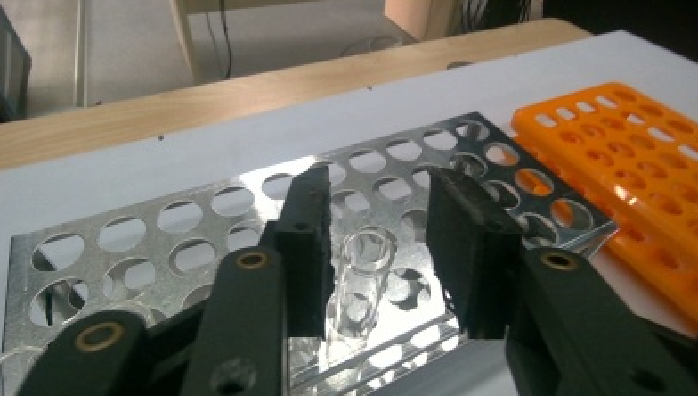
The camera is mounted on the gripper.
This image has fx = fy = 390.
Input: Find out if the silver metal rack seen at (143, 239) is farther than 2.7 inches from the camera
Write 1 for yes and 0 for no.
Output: 1
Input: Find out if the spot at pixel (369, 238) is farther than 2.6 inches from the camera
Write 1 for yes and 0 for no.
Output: 1
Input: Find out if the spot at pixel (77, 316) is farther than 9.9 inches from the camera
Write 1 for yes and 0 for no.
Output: 0
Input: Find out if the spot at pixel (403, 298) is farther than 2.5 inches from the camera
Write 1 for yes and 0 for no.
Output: 1
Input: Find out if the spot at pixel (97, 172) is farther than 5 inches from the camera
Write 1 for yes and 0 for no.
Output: 1
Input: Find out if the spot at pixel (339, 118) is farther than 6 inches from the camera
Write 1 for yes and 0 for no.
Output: 1
